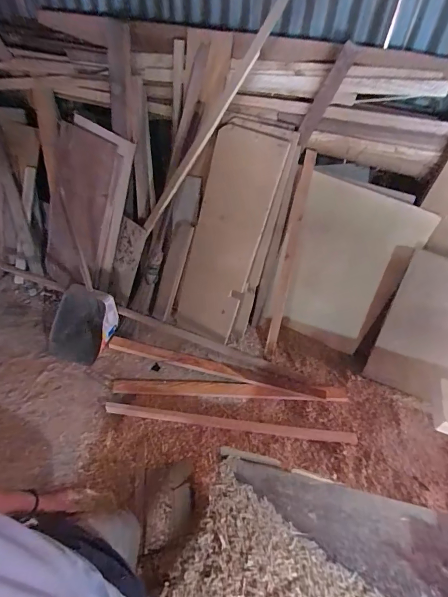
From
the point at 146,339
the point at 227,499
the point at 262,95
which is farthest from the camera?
the point at 146,339

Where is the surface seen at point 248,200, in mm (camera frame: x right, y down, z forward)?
(116, -459, 1646)

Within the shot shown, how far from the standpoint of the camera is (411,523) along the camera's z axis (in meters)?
0.815

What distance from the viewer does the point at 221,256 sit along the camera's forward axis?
1723 millimetres

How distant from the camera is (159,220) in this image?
1683 millimetres

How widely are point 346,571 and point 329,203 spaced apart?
123.2 centimetres

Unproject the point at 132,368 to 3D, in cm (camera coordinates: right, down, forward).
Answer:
(-44.4, 33.9, 171.4)

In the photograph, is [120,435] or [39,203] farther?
[39,203]

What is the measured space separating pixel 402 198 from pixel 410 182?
0.211ft

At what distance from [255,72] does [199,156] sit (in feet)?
1.219

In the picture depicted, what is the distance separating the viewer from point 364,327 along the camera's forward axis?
172.4 centimetres

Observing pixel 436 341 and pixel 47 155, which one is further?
pixel 47 155

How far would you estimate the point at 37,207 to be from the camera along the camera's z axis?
205.3 centimetres

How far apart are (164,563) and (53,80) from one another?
219.1 cm

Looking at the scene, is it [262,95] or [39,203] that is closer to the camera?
[262,95]

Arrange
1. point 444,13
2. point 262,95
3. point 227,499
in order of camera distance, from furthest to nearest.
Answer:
1. point 262,95
2. point 444,13
3. point 227,499

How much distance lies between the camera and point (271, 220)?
1.641 meters

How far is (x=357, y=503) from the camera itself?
2.855 ft

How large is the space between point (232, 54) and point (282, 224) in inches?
26.96

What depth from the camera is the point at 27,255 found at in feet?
6.710

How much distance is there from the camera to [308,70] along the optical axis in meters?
1.283

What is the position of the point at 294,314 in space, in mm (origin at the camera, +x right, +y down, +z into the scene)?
(391, 90, 1947)

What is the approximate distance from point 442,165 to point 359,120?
1.095ft
